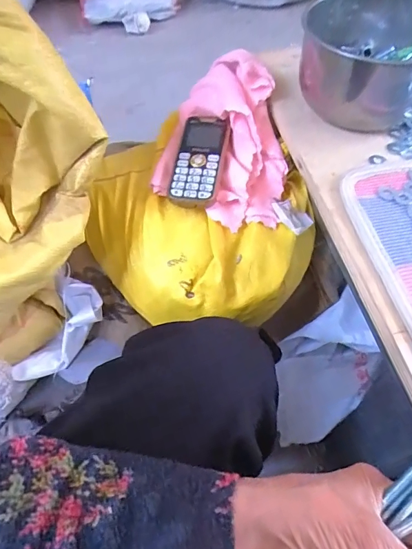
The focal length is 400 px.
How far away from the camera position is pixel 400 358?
0.31m

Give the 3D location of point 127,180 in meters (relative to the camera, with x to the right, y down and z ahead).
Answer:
(-0.104, -0.125, 0.530)

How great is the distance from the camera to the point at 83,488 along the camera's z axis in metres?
0.26

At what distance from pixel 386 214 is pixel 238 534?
303mm

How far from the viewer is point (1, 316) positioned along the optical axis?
0.45m

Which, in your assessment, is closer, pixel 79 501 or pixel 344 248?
pixel 79 501

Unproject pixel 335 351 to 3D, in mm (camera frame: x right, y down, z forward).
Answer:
(198, 118, 614)

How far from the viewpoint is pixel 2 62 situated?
1.128ft

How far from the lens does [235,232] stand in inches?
18.86

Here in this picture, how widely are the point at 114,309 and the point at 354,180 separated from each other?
13.26 inches

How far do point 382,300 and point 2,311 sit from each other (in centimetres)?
38.6

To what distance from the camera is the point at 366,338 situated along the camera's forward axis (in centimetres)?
47.5

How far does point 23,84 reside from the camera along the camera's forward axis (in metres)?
0.36

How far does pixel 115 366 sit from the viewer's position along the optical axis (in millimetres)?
345

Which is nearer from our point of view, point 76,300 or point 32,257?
point 32,257

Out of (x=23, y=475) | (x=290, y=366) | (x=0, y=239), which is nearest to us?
(x=23, y=475)

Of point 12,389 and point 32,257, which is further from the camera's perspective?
point 12,389

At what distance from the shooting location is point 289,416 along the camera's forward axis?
56.7cm

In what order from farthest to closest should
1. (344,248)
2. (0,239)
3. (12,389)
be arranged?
(12,389) → (0,239) → (344,248)

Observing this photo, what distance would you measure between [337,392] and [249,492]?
0.35 m

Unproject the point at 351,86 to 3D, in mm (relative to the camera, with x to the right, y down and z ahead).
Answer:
(163, -211, 448)

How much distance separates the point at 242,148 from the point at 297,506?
394 mm

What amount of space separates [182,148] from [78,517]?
40.5 cm
